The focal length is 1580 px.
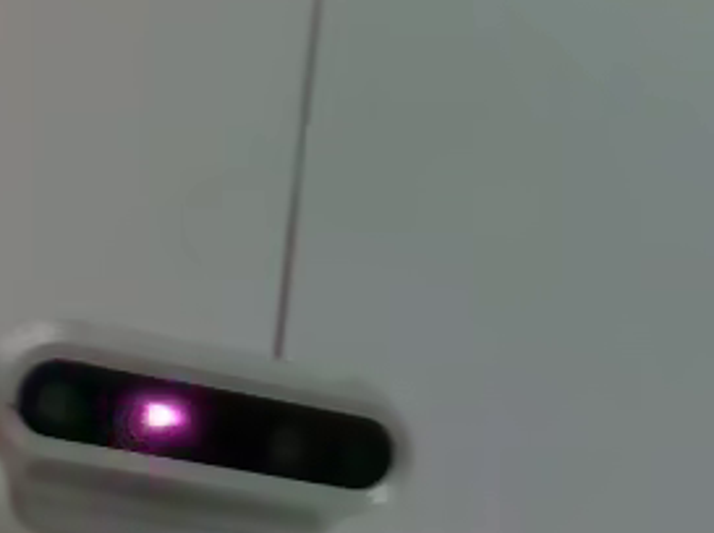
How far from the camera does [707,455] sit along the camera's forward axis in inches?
33.20

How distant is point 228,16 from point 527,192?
0.576 feet

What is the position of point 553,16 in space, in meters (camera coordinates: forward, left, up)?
(0.814, -0.101, 0.130)

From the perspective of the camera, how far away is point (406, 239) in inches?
31.97

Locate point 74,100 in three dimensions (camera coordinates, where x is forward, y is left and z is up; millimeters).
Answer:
(787, 136, 81)

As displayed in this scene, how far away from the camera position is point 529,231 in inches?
32.31

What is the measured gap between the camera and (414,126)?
2.652ft

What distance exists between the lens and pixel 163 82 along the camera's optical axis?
79.1 centimetres

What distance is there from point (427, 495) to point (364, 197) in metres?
0.159

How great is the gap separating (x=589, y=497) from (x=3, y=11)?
38.5 centimetres

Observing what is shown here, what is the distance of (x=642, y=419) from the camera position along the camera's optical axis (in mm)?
837

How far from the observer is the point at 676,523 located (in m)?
0.843

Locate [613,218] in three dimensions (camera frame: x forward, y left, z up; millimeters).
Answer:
(826, -135, 26)

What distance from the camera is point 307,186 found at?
80.3 cm

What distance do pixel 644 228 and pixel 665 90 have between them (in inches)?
2.92

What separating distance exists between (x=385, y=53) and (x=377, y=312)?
0.132 metres

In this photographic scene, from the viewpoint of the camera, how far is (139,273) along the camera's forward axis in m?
0.797

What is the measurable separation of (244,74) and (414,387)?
0.182 meters
